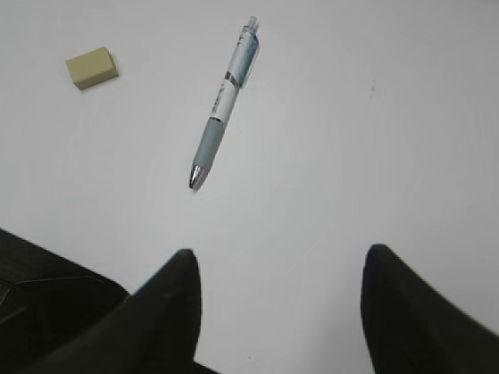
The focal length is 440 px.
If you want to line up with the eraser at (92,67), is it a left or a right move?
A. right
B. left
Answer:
B
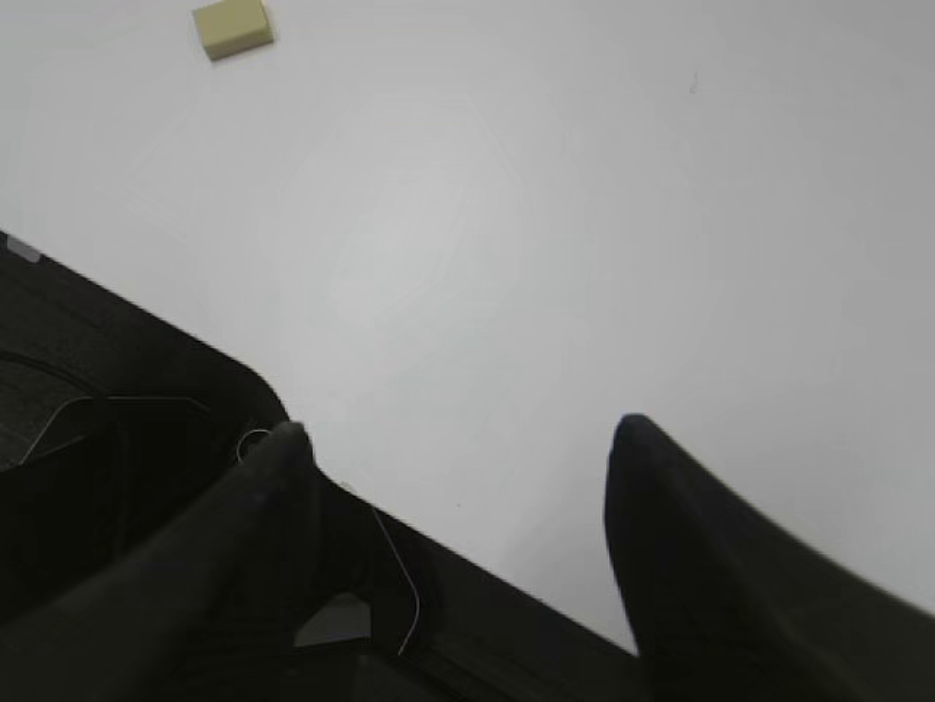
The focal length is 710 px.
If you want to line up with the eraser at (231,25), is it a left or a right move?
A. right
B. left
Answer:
B
